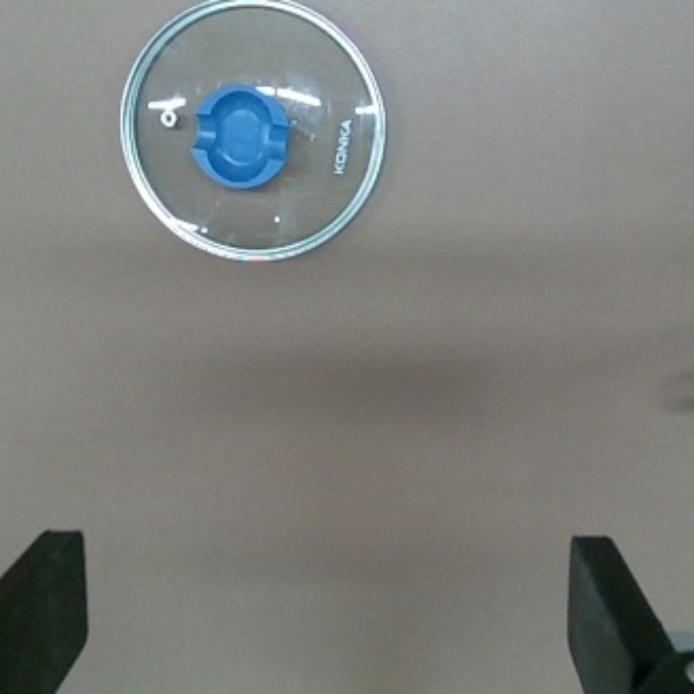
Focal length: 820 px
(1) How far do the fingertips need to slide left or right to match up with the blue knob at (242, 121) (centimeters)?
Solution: Looks like 7.5 centimetres left.
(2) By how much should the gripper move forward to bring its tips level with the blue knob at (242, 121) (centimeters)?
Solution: Approximately 33.7 centimetres.
